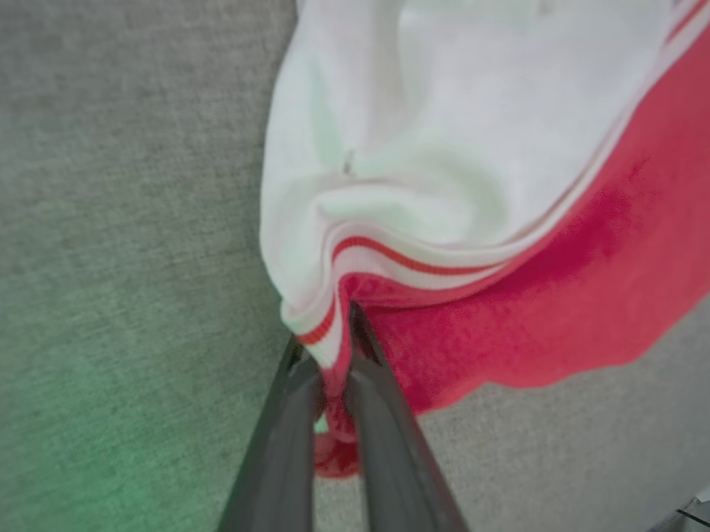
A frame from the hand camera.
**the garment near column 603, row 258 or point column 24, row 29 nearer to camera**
point column 24, row 29

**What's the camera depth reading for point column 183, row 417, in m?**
0.092

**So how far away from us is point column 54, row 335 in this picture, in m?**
0.081

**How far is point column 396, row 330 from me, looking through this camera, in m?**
0.108

